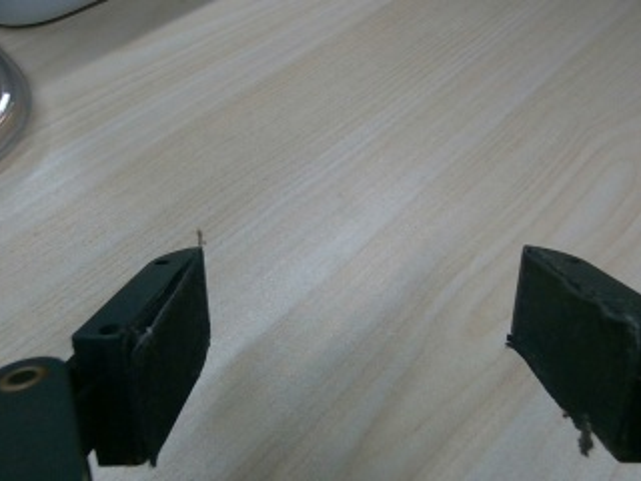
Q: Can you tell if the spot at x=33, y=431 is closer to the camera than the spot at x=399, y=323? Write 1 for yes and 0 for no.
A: 1
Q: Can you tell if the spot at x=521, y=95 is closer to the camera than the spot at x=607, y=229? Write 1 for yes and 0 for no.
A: 0
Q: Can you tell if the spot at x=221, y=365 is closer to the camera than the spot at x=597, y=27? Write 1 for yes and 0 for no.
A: 1
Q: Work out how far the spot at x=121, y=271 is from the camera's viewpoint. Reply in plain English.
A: Roughly 5.3 in from the viewpoint.
